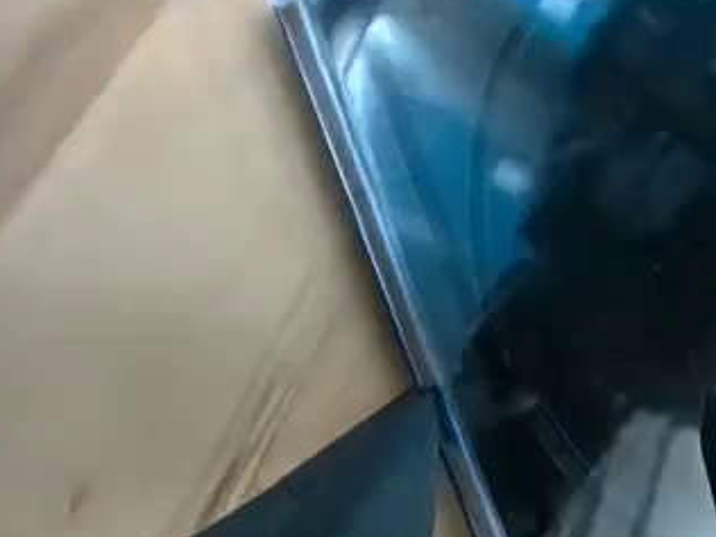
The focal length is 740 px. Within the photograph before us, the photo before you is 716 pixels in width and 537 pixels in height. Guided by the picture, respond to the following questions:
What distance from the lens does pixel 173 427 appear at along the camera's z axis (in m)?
0.10

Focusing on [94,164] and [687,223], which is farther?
[687,223]

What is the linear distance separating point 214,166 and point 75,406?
0.04 metres

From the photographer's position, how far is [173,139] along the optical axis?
10.5 centimetres

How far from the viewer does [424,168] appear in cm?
11.6

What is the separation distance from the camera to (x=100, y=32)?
0.341 ft

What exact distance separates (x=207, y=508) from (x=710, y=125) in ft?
0.37

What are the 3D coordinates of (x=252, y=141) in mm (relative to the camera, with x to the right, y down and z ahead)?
(-14, -18, 109)

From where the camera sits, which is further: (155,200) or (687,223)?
(687,223)

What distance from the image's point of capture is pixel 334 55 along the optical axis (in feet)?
0.38

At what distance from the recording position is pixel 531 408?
11.6cm

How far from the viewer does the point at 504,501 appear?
112 millimetres

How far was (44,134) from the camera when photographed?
0.10m

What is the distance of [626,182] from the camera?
12.8 cm

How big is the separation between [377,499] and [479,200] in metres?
0.06

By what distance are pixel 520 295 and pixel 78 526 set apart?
69 millimetres

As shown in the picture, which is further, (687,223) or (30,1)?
(687,223)

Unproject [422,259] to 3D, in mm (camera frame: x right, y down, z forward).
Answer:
(10, -1, 114)

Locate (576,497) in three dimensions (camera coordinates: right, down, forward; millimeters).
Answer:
(36, 38, 116)

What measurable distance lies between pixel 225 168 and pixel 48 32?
0.03 metres

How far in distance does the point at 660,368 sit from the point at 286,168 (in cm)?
7.3
